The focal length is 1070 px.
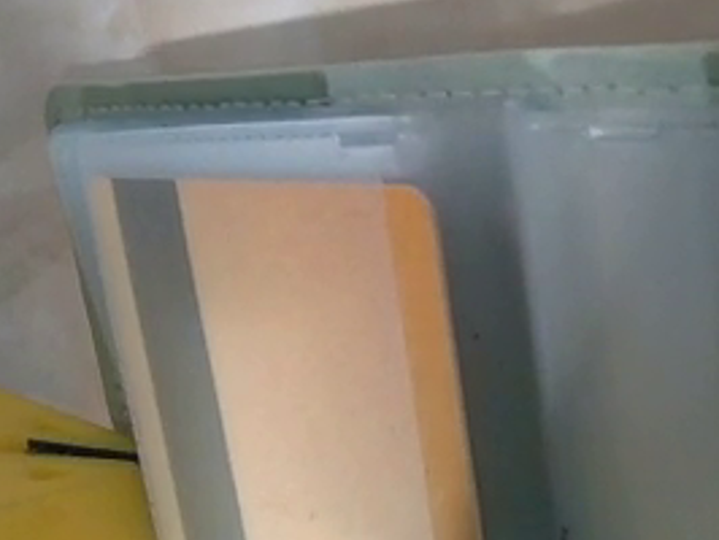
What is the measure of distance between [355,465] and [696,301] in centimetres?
4.2

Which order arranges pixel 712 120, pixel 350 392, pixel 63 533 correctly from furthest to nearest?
pixel 63 533
pixel 350 392
pixel 712 120

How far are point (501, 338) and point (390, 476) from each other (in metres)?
0.021

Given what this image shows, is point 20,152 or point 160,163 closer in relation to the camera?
point 160,163

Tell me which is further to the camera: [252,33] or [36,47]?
[36,47]

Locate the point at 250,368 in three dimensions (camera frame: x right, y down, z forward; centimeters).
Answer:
(-1.1, 1.0, 11.4)

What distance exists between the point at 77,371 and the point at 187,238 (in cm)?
6.2

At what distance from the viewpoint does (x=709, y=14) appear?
0.076 m

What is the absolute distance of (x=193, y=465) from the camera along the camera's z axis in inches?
5.04

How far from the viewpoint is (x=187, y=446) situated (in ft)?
0.419

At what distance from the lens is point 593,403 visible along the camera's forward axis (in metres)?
0.085

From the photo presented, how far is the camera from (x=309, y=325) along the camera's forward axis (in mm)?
105

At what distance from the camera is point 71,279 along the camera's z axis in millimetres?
163

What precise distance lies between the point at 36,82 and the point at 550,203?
95mm

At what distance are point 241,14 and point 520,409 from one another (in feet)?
0.178

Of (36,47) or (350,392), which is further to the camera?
(36,47)

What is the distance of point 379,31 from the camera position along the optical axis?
10.1cm

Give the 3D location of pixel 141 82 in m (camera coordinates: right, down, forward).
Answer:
(-0.026, -0.023, 0.133)

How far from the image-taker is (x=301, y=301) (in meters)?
0.105

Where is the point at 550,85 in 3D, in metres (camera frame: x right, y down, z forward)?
(0.016, -0.015, 0.085)

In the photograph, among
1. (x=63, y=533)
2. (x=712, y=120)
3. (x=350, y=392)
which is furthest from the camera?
(x=63, y=533)

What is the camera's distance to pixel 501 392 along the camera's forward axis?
0.296ft
